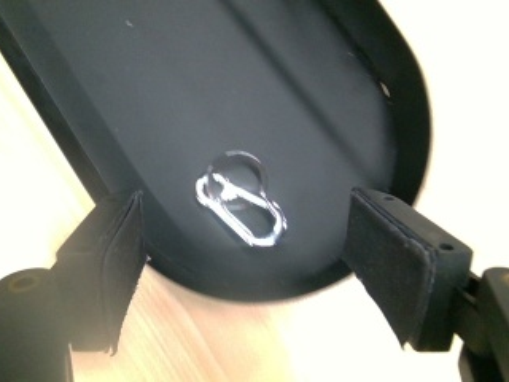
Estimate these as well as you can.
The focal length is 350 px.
What would the shiny metal snap clip measure tip to tip in centimetres? A rough figure will do.
Looks like 5 centimeters.
Determine whether the shiny metal snap clip is wider than 1.6 centimeters. Reply YES or NO.
YES
In this picture, how far from the camera is the shiny metal snap clip in centimetres? A rough figure will do.
Approximately 18 centimeters.
